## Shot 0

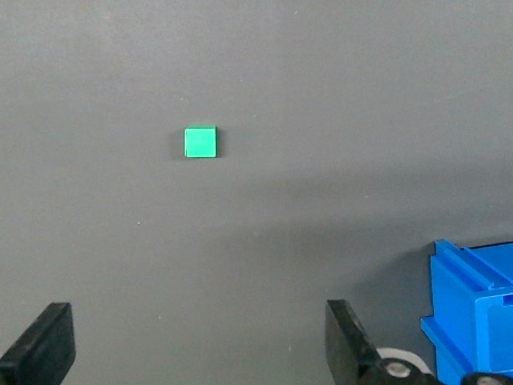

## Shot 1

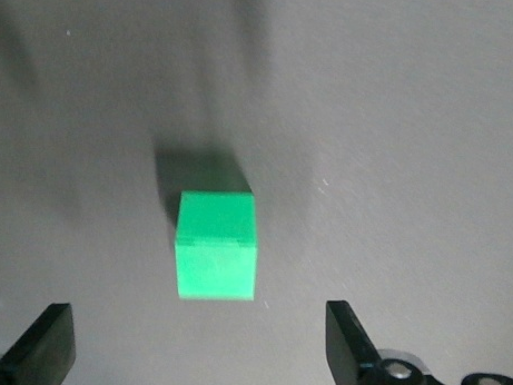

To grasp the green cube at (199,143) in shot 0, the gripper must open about 0.04 m.
